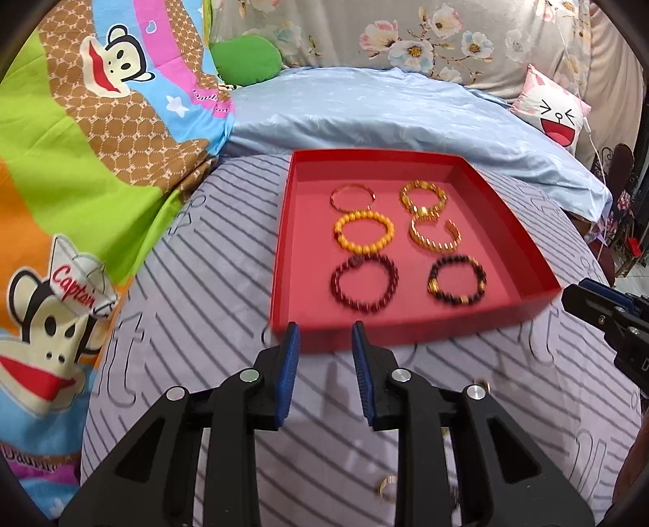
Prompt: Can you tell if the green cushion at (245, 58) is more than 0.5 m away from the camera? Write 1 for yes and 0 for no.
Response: 1

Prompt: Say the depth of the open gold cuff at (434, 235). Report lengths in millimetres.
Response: 256 mm.

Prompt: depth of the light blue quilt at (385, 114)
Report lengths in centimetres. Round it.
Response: The light blue quilt at (385, 114) sits about 45 cm away.

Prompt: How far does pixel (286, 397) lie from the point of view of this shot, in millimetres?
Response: Close to 79 mm.

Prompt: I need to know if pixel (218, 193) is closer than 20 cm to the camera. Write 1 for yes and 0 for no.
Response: 0

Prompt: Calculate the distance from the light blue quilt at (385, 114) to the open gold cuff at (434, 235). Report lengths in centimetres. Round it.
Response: ~35 cm

